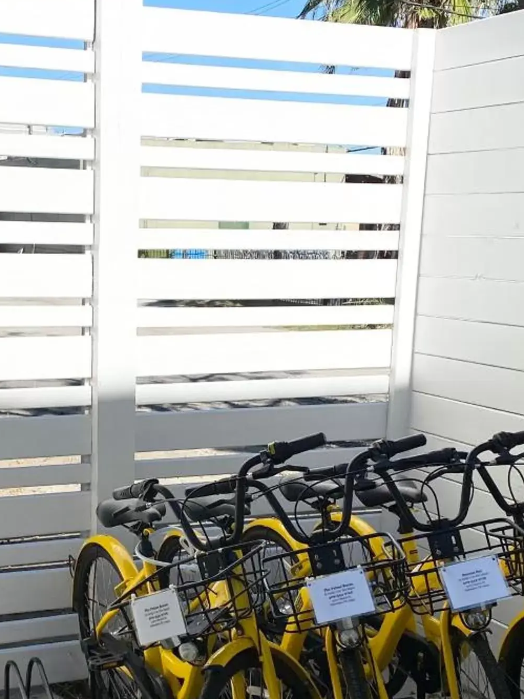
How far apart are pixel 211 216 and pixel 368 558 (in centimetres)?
145

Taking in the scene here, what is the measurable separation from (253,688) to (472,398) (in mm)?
1743

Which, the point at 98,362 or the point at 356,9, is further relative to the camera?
the point at 356,9

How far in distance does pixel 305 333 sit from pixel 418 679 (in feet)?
4.95

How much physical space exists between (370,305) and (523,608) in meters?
1.60

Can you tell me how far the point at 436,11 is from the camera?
59.9ft

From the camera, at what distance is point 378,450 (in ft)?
9.93

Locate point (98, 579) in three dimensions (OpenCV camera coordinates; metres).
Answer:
(-0.58, 0.82, 3.70)

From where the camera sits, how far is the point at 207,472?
13.6ft

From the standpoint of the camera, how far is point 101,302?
152 inches

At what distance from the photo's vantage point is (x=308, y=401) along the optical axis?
4414mm

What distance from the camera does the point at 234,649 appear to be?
2.73m

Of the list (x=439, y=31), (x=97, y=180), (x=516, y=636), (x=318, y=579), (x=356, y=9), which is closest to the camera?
(x=318, y=579)

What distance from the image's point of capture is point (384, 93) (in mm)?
4360

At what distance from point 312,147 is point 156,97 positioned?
0.84 meters

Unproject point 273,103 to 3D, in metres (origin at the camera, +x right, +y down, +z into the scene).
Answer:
(0.03, -0.92, 4.13)

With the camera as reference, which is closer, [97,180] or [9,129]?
[97,180]

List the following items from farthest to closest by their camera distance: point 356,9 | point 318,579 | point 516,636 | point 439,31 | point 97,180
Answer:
point 356,9, point 439,31, point 97,180, point 516,636, point 318,579

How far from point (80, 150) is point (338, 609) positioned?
2.02 meters

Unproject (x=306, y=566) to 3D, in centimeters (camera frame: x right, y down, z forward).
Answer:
(13, 61, 300)

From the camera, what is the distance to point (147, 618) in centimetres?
271

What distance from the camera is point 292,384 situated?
4.33 meters
